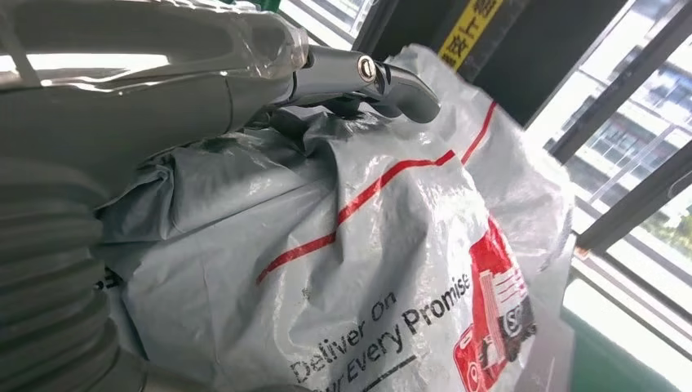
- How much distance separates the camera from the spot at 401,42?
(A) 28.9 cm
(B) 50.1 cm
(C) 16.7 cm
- (A)
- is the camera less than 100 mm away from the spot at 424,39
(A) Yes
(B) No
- (B)
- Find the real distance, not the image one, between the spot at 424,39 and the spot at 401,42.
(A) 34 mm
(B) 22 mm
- (B)
